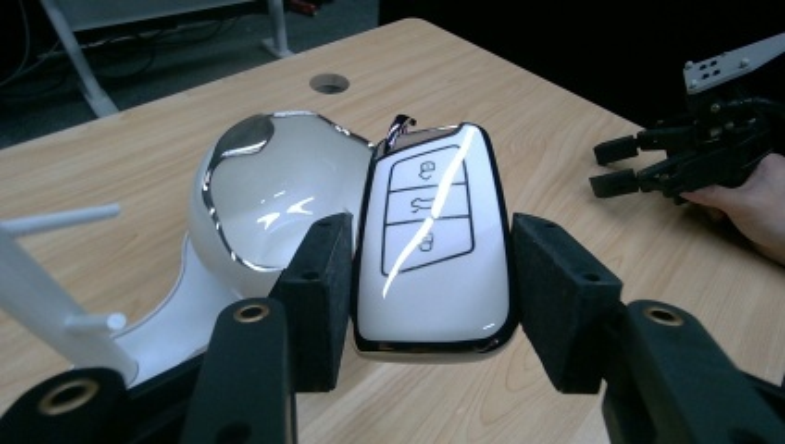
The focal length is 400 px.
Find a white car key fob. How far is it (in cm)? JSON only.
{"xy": [434, 311], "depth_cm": 9.4}
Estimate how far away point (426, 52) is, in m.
0.582
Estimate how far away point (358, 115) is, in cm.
46.2
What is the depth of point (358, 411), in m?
0.253
